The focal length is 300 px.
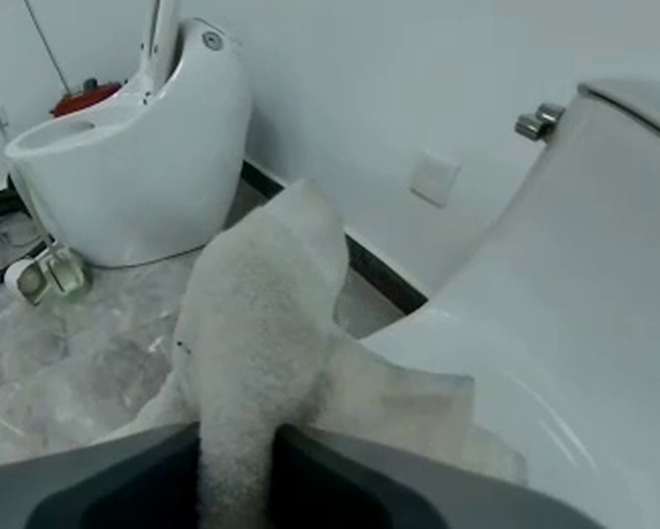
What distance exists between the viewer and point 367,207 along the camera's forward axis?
798 mm

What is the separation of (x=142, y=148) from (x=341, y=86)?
48.9cm

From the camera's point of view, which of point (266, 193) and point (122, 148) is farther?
point (266, 193)

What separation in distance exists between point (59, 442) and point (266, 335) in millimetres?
671

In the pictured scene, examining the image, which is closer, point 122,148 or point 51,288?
point 122,148

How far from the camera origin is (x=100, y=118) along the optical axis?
707 millimetres

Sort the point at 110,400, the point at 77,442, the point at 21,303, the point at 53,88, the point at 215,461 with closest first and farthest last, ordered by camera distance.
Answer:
1. the point at 215,461
2. the point at 77,442
3. the point at 110,400
4. the point at 21,303
5. the point at 53,88

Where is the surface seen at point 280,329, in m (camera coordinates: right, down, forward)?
(-0.016, 0.021, 0.099)

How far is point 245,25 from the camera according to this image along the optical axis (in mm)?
839

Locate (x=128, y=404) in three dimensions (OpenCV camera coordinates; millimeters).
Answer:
(-402, 296, 501)

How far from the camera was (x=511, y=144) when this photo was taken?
0.496 m

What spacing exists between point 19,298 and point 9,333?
10.6 centimetres

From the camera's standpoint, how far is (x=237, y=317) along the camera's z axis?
0.095m

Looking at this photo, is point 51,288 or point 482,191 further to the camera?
point 51,288

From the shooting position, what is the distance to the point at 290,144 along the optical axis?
934 mm

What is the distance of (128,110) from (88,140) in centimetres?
31.1

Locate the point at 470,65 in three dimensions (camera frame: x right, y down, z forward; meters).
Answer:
(0.258, -0.335, 0.485)

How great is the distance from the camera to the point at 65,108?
0.733 m

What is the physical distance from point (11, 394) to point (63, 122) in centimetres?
78.2

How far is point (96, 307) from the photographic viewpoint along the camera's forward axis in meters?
0.644

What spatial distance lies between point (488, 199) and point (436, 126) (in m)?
0.168

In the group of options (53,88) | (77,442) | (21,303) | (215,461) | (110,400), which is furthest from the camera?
(53,88)

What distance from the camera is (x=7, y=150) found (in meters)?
0.440
